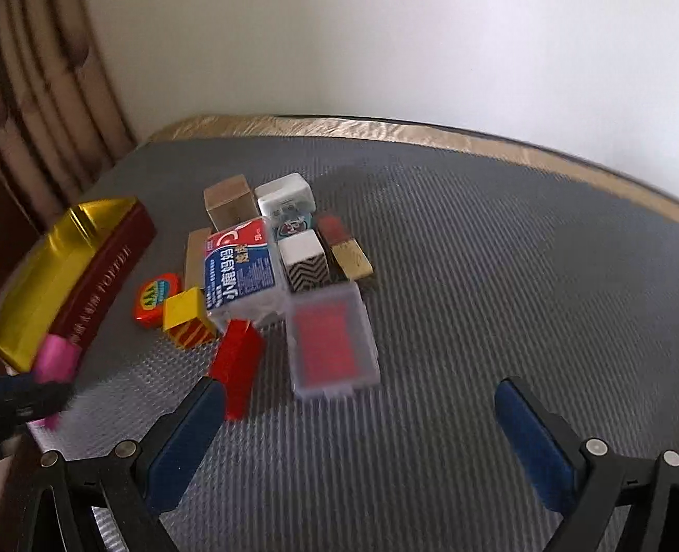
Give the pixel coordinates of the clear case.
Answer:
[330,345]

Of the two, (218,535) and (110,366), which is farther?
(110,366)

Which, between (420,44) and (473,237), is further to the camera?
(420,44)

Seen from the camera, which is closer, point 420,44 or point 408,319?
point 408,319

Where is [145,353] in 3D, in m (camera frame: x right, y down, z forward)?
(-0.174, 0.068, 0.244)

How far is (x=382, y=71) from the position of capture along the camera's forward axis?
1.422 ft

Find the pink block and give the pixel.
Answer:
[56, 358]

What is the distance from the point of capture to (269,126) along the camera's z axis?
52.1cm

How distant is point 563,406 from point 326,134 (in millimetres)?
473

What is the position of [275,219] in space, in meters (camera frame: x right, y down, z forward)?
(-0.061, -0.054, 0.302)

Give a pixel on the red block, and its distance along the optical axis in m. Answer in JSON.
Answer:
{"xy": [238, 365], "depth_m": 0.194}

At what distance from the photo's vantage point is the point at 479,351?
0.202 m

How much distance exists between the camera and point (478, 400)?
0.179 meters

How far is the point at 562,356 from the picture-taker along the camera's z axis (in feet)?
0.605

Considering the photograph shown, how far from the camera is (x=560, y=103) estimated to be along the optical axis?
0.345 meters

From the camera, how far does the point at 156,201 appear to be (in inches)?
16.86

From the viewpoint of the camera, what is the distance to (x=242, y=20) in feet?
1.340

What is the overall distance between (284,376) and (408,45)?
0.470m

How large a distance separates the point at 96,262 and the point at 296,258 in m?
0.230

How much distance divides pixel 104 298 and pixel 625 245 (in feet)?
1.830

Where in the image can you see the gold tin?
[54,281]
